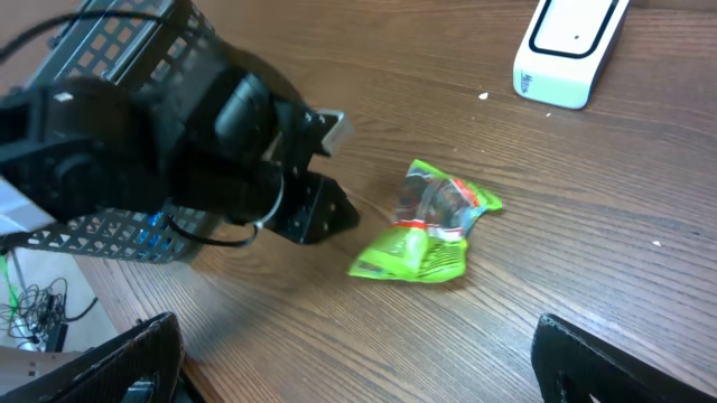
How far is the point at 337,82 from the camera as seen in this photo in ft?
2.146

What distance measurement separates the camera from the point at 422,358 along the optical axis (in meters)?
0.411

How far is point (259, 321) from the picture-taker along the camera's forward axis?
53.2 centimetres

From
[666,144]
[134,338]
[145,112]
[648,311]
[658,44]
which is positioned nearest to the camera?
[134,338]

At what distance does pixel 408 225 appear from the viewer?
435mm

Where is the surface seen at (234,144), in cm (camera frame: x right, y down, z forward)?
(-8.1, -3.7, 24.5)

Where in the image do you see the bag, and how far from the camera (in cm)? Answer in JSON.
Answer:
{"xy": [431, 228], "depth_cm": 41.8}

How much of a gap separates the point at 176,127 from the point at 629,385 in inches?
9.80

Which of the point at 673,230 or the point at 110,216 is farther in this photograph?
the point at 110,216

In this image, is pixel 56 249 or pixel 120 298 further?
pixel 120 298

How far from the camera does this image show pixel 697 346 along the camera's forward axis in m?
0.314

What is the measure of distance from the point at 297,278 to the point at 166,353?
17.73 inches

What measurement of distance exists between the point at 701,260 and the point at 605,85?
0.722 feet

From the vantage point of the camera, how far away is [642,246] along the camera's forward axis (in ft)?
1.175

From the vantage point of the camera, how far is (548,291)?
0.380 meters

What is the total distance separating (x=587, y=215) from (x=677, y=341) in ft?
0.442

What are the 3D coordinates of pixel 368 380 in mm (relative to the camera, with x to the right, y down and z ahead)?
(15, 214, 430)

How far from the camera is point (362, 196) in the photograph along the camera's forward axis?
534mm
